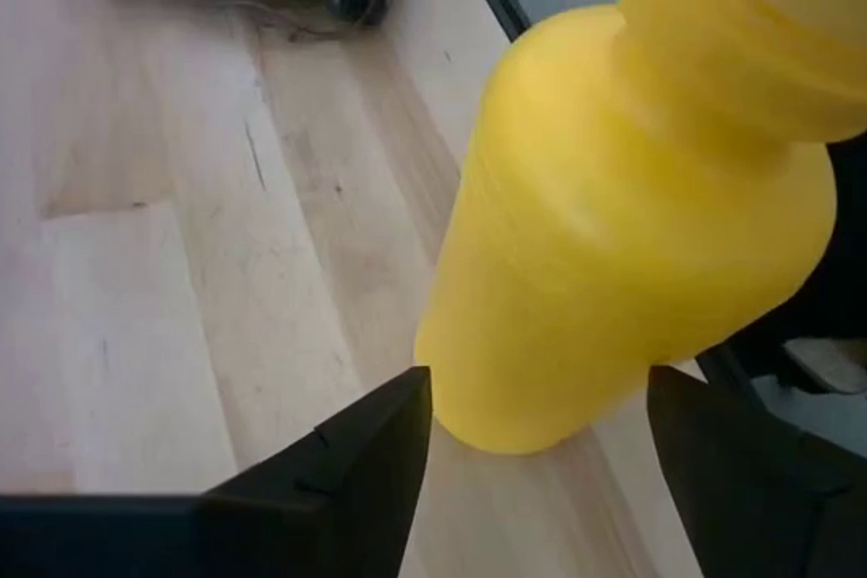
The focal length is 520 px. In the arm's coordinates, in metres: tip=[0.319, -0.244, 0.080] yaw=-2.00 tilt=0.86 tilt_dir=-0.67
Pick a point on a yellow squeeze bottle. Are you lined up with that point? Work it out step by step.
Yellow squeeze bottle: pixel (644, 211)
Spot straight below the gripper: (459, 460)
Gap right in the picture ≈ 0.001 m
Gap up in the picture ≈ 0.014 m
Picture right, in the arm's axes = (cos(yaw), sin(yaw)) = (cos(-2.00), sin(-2.00)) = (-0.416, -0.909)
Picture up, in the arm's axes = (-sin(yaw), cos(yaw)) = (0.909, -0.416)
Move = gap right × picture right + gap up × picture up = 0.001 × (-0.416, -0.909) + 0.014 × (0.909, -0.416) = (0.012, -0.007) m
Goal = tip + move = (0.319, -0.244) + (0.012, -0.007) = (0.331, -0.251) m
Length of the move = √(0.012² + (-0.007)²) = 0.014 m
Lined up (within 0.02 m)? 0.014 < 0.02, so yes
